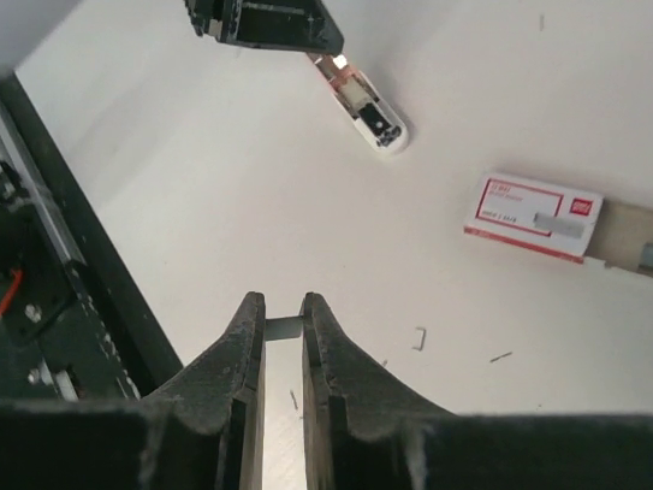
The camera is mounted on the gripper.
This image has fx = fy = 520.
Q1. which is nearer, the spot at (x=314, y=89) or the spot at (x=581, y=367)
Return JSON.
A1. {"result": "spot at (x=581, y=367)"}

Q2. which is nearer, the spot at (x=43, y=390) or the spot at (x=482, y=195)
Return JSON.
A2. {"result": "spot at (x=482, y=195)"}

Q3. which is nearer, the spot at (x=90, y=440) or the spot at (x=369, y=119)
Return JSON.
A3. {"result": "spot at (x=90, y=440)"}

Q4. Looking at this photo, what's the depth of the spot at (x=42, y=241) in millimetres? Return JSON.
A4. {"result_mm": 454}

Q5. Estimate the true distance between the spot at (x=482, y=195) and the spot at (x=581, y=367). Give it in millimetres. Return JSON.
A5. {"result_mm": 109}

